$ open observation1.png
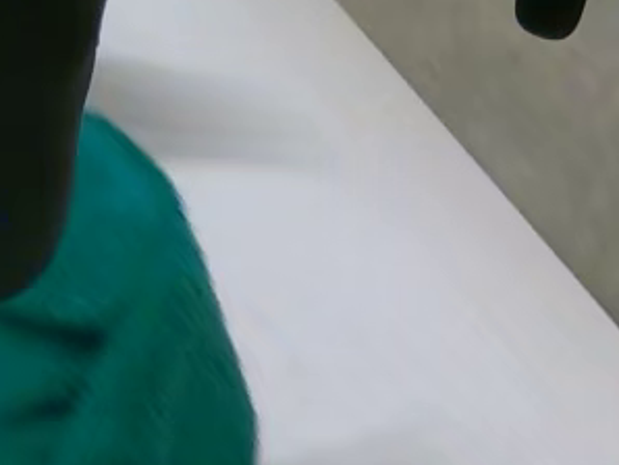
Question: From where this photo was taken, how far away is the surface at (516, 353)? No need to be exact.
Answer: 57 cm.

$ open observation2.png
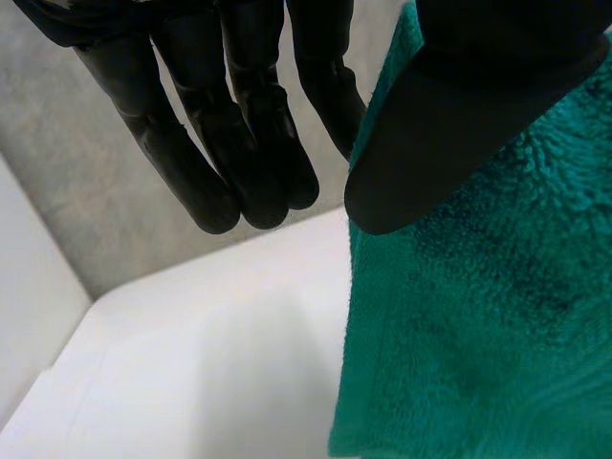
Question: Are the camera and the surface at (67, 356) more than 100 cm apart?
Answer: No.

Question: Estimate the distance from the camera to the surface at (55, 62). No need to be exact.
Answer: 45 cm.

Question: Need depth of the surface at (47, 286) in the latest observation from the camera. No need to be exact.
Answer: 46 cm.

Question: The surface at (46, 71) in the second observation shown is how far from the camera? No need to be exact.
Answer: 45 cm.

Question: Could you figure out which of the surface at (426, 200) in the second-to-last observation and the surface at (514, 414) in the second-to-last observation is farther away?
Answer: The surface at (426, 200) in the second-to-last observation.

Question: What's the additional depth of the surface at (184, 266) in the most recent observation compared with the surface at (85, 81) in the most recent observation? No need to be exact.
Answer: 9 cm.

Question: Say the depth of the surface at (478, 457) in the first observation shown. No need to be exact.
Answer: 46 cm.

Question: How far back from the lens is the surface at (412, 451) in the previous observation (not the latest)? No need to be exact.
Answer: 43 cm.

